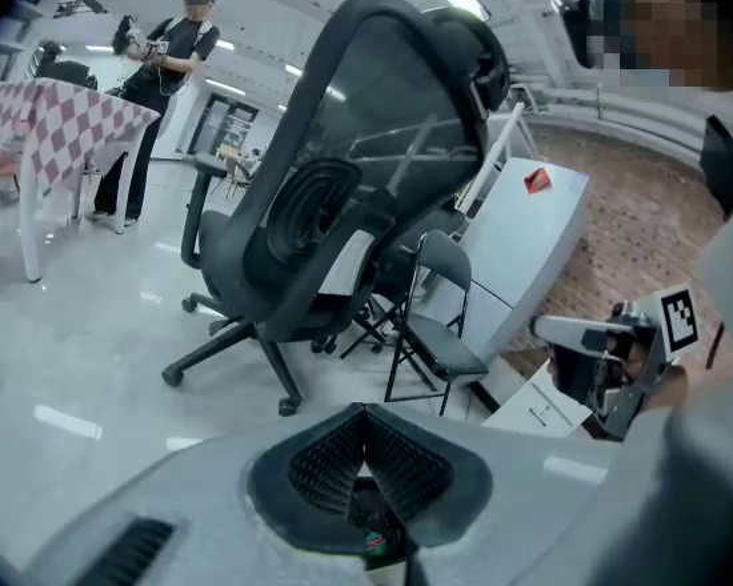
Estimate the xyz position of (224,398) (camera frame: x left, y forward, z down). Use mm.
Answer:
(454, 513, 335)

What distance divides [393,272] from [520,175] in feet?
3.261

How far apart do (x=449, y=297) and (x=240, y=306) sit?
43.82 inches

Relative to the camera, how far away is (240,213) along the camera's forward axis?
12.61 inches

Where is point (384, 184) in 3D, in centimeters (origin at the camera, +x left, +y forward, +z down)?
(-4.1, 43.2, -24.9)

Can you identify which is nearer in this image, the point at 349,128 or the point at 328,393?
the point at 349,128

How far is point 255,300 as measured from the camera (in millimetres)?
360

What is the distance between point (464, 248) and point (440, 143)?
921 millimetres

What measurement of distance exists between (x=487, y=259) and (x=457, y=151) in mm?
819

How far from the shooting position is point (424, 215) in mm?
551

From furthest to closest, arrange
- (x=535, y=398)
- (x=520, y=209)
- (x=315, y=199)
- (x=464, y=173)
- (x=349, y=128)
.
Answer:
(x=520, y=209) → (x=535, y=398) → (x=464, y=173) → (x=315, y=199) → (x=349, y=128)

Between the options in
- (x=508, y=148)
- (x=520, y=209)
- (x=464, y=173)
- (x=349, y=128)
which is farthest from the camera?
(x=508, y=148)

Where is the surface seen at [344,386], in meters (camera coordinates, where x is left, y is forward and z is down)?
(0.098, 0.844, 0.422)

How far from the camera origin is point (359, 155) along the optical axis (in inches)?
13.86

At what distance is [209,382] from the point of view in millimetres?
527

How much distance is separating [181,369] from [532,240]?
1542 mm

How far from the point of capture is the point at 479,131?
33.8 centimetres

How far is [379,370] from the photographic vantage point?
1.073 m

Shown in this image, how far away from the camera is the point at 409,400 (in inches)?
36.74

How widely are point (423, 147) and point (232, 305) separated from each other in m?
0.511

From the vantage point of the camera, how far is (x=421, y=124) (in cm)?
32.5

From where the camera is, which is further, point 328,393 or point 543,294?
point 543,294

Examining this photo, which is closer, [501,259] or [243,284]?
[243,284]
